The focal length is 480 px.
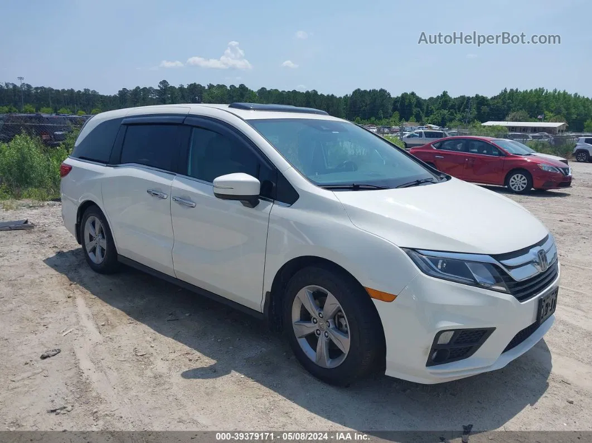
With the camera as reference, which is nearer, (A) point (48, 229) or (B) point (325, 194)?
(B) point (325, 194)

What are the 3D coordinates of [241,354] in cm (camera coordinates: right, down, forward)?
(-42, 102, 364)

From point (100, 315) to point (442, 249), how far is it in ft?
10.3

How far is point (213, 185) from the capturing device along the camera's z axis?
144 inches

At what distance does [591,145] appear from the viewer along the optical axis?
26859mm

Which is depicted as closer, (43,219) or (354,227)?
(354,227)

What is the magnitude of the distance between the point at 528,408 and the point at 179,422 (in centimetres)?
216

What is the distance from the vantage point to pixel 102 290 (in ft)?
16.2

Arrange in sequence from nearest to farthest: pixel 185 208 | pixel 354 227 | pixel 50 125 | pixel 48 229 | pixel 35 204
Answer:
pixel 354 227, pixel 185 208, pixel 48 229, pixel 35 204, pixel 50 125

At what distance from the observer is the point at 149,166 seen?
14.6ft

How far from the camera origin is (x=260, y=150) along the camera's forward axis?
3539 millimetres

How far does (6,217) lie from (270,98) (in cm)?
3997

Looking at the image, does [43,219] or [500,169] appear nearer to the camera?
[43,219]

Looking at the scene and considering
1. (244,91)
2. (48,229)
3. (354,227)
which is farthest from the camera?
(244,91)

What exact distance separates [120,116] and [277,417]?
366 centimetres

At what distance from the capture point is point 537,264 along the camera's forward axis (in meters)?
3.04

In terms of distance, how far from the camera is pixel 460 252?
108 inches

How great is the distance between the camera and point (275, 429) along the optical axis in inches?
108

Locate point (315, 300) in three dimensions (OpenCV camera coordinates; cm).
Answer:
(13, 53, 320)

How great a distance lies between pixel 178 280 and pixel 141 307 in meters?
0.57

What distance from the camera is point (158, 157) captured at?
4.38 meters

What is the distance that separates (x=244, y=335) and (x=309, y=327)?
0.92 meters

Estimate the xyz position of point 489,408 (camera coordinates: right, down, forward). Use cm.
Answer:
(122, 118, 299)
